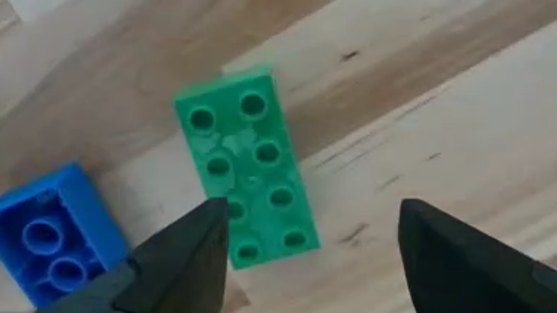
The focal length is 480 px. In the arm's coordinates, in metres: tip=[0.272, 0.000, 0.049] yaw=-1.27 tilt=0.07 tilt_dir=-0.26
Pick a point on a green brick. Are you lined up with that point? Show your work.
Green brick: pixel (247, 166)
Where the gripper would land: (300, 143)
Gap right in the picture ~ -0.018 m
Gap up in the picture ~ -0.002 m
Picture right, in the arm's axes = (cos(yaw), sin(yaw)) = (cos(-1.27), sin(-1.27)) = (0.296, -0.955)
Picture up, in the arm's axes = (-sin(yaw), cos(yaw)) = (0.955, 0.296)
Move = gap right * picture right + gap up * picture up = -0.018 * (0.296, -0.955) + (-0.002) * (0.955, 0.296) = (-0.007, 0.017) m
New position = tip + move = (0.272, 0.000) + (-0.007, 0.017) = (0.265, 0.017) m
Distance to move = sqrt((-0.007)**2 + 0.017**2) = 0.018 m
Lined up (within 0.02 m)? 0.018 < 0.02, so yes
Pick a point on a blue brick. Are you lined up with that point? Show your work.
Blue brick: pixel (51, 235)
Where the gripper would land: (300, 143)
Gap right in the picture ~ -0.083 m
Gap up in the picture ~ -0.025 m
Picture right, in the arm's axes = (cos(yaw), sin(yaw)) = (cos(-1.27), sin(-1.27)) = (0.296, -0.955)
Picture up, in the arm's axes = (-sin(yaw), cos(yaw)) = (0.955, 0.296)
Move = gap right * picture right + gap up * picture up = -0.083 * (0.296, -0.955) + (-0.025) * (0.955, 0.296) = (-0.048, 0.072) m
New position = tip + move = (0.272, 0.000) + (-0.048, 0.072) = (0.224, 0.072) m
Distance to move = sqrt((-0.048)**2 + 0.072**2) = 0.087 m
Lined up (within 0.02 m)? 0.087 >= 0.02, so no
